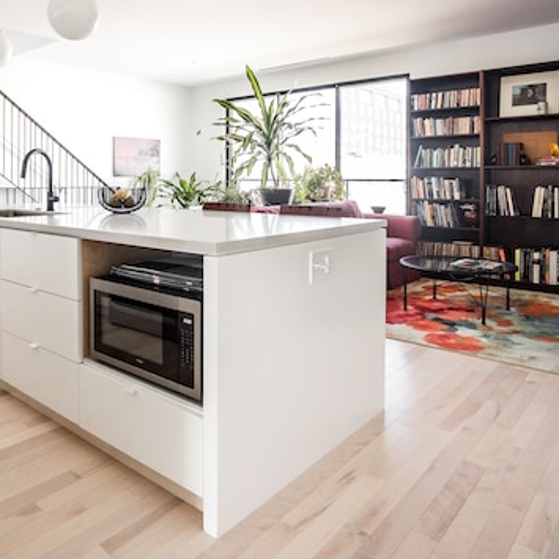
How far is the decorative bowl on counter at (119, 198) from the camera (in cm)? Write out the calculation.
Edges: (98, 200), (146, 200)
Real size ≈ 25.3 cm
Size in the image = 146 − 98 = 48 px
Focal length ≈ 530 px
Distance = focal length × real size ÷ size in the image = 530 × 25.3 ÷ 48 = 279.4 cm
